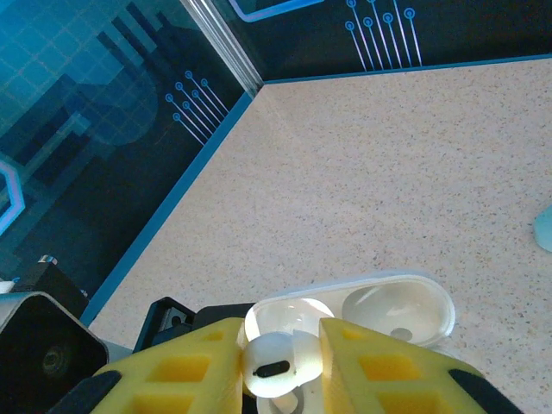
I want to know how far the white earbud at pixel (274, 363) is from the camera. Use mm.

82 millimetres

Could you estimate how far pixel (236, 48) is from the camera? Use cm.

80.5 centimetres

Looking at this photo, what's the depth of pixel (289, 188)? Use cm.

56.7 centimetres

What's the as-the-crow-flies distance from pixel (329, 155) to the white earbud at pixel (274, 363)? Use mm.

507 millimetres

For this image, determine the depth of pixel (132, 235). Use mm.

746 millimetres

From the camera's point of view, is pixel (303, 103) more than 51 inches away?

no

